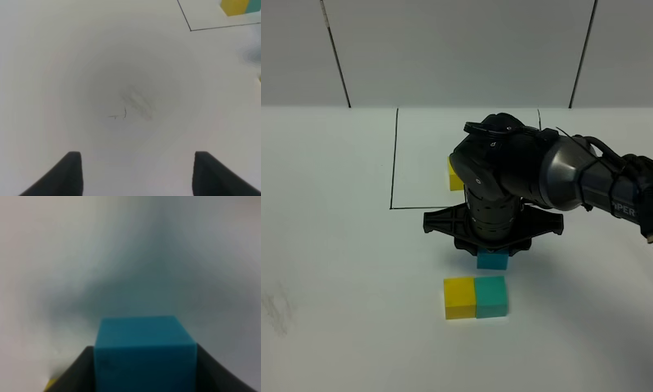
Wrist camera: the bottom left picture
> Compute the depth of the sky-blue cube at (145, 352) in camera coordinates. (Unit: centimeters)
Roughly 11.2 centimeters.
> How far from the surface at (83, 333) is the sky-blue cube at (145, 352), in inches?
approx 3.0 inches
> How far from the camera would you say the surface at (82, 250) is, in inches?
The surface at (82, 250) sits about 6.6 inches away.
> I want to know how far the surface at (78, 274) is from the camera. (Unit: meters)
About 0.170 meters.
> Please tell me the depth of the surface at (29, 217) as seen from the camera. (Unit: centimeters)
About 16.3 centimeters.
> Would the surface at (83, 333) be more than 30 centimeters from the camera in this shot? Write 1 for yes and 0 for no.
0
